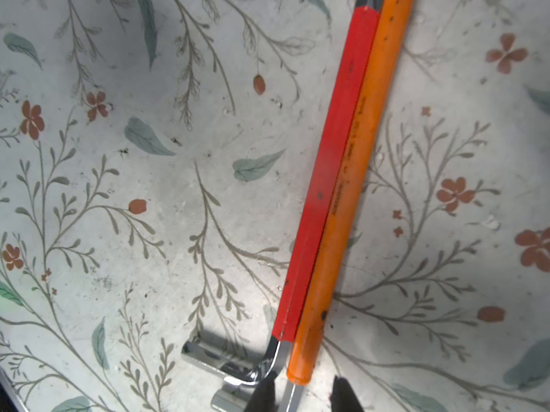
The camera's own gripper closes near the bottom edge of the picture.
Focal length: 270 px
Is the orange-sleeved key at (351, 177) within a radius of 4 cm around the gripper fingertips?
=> no
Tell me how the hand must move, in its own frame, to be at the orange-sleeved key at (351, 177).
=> It's 0.020 m right, 0.059 m up and 0.043 m forward in the gripper's frame.
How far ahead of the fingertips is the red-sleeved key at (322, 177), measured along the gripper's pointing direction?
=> That'd be 0.047 m.
